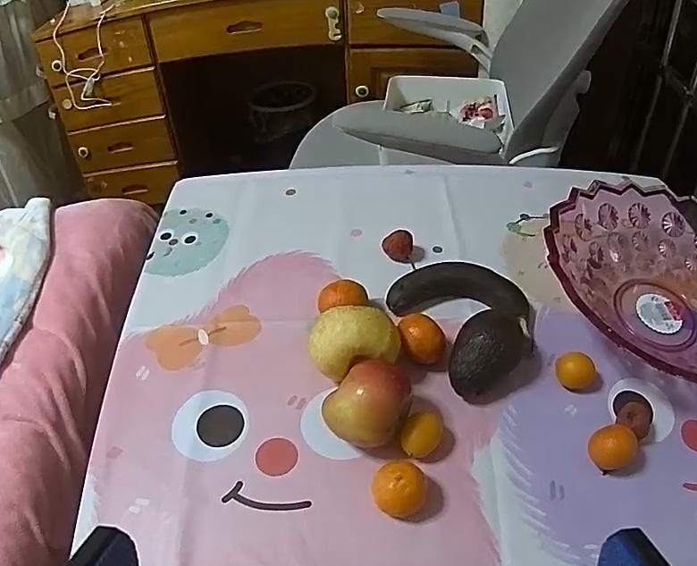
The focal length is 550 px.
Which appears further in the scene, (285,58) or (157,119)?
(285,58)

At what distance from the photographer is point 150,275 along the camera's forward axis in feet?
1.872

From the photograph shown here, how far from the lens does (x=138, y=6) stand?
1.197 metres

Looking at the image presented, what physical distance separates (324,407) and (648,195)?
0.427 metres

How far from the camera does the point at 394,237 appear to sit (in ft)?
1.798

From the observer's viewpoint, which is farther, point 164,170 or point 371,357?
point 164,170

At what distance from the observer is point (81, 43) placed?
123.1cm

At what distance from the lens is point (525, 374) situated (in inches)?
17.97

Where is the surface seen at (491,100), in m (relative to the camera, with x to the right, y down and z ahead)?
(0.292, -0.389, 1.082)

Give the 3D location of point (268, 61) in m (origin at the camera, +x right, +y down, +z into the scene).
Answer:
(-0.267, -0.756, 1.744)

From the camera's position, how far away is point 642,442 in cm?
40.0

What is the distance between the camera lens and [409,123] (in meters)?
0.733

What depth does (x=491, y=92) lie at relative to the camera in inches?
43.25

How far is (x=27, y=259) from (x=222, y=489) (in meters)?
0.590

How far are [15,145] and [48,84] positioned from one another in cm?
20.1

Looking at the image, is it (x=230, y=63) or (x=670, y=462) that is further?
(x=230, y=63)

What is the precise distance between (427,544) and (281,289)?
0.939ft

